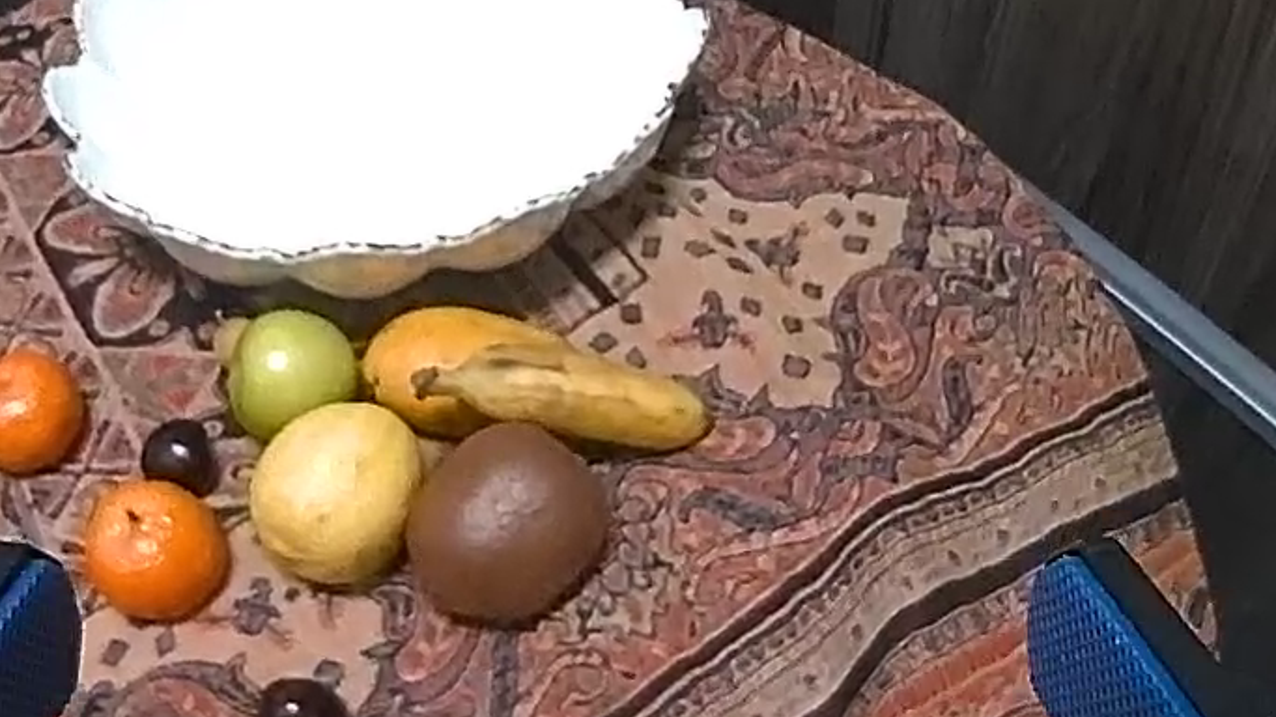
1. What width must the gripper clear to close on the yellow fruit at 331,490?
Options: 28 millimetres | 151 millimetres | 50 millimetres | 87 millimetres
50 millimetres
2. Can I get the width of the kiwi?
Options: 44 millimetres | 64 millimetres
64 millimetres
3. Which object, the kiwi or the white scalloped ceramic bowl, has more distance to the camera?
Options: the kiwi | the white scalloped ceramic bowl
the white scalloped ceramic bowl
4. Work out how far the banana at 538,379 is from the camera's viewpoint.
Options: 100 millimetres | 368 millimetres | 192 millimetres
368 millimetres
